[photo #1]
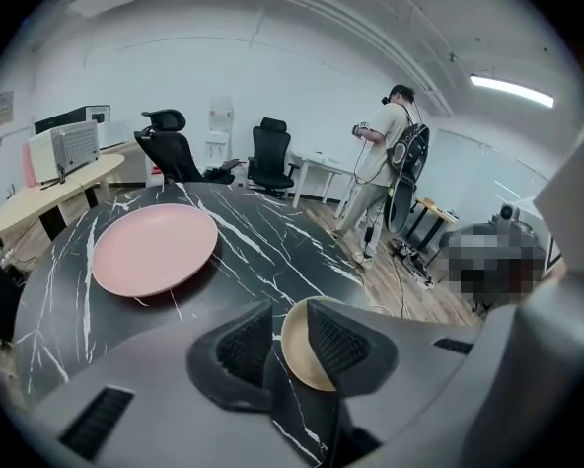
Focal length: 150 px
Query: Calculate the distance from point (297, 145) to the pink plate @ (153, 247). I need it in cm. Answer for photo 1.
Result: 217.4
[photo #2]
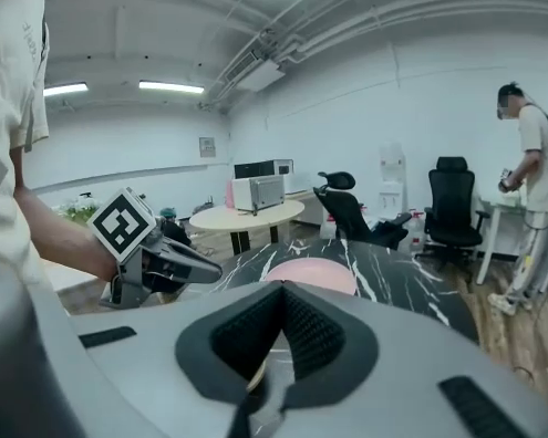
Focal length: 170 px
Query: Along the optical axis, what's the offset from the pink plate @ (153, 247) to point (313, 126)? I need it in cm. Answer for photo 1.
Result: 160.7
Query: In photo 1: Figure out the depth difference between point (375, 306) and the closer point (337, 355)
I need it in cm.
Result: 101.2
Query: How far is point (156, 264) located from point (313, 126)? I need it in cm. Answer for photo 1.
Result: 233.6
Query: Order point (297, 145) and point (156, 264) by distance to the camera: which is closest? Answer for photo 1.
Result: point (156, 264)
